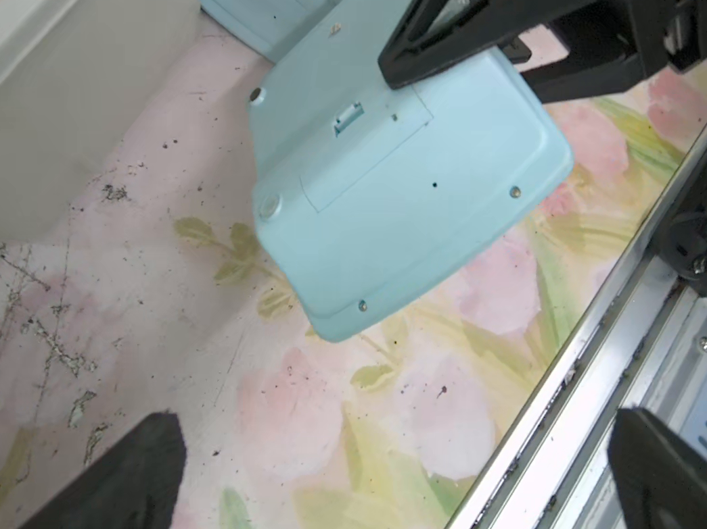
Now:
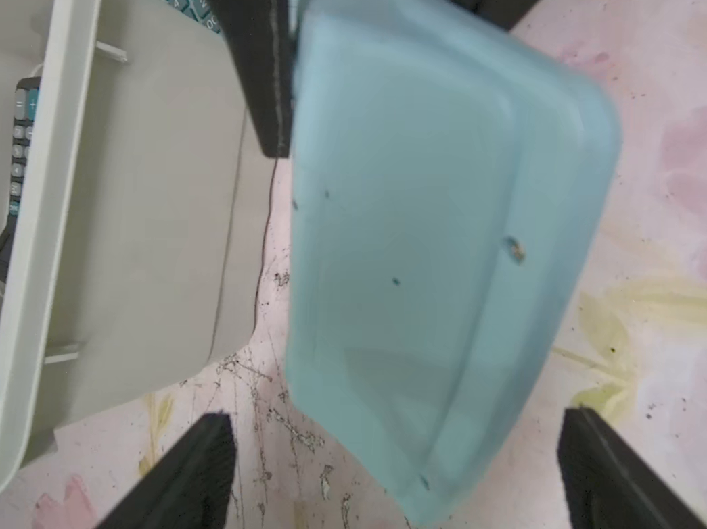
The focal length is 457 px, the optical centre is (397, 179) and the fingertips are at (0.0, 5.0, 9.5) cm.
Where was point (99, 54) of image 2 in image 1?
out of view
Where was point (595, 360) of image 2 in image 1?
[381, 346]
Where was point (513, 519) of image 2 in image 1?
[276, 459]
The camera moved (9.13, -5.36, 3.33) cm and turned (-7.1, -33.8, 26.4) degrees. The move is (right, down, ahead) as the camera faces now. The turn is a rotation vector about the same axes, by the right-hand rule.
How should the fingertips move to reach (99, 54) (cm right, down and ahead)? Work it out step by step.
In image 1: out of view, so can't triangulate
Estimated depth ≈ 17.8 cm
Right of the camera ≈ -11.6 cm
Down from the camera ≈ -4.6 cm
Offset = (right, down, depth) - fingertips = (-11.6, -4.6, 17.8) - (0.0, 5.0, 9.5) = (-11.6, -9.6, 8.3) cm
Would the fingertips close on that exact spot? no
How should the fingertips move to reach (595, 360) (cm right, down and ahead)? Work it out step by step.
In image 1: (381, 346)
Lens distortion: small
With the camera's turn undone = (381, 346) rotated by (7.1, 33.8, -26.4) degrees = (749, 232)
Parallax in x = 749 - 595 = 154 px
Pixels from centre = 749 - 397 = 352 px
Depth = (focal length * move right - pixels from centre * move ahead) / parallax = (457 * 9.13 - 352 * 3.33) / 154 = (4172.41 - 1172.16) / 154 = 3000.25 / 154 = 19.5 cm
Right of the camera ≈ 8.5 cm
Down from the camera ≈ 7.3 cm
Offset = (right, down, depth) - fingertips = (8.5, 7.3, 19.5) - (0.0, 5.0, 9.5) = (8.5, 2.3, 10.0) cm
Would the fingertips close on that exact spot? no
